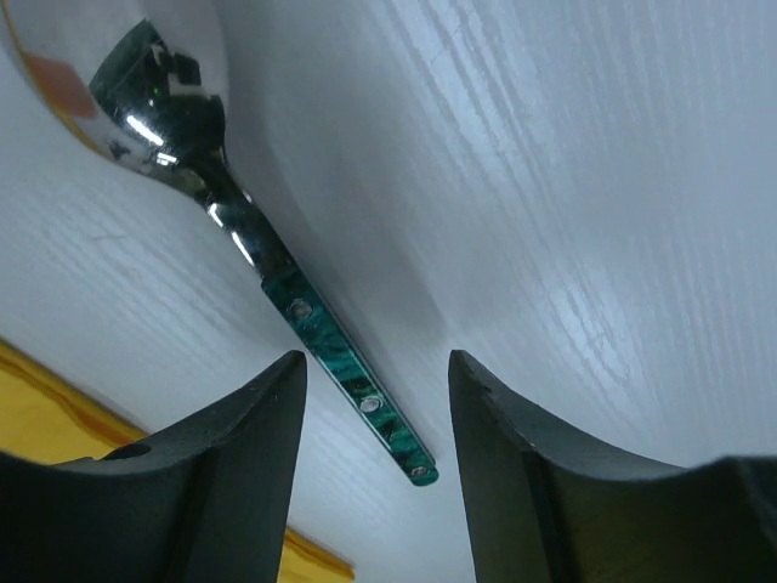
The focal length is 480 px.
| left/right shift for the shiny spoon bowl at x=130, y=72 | left: 5 centimeters |
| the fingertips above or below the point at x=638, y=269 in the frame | below |
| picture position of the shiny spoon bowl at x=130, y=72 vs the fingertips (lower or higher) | higher |
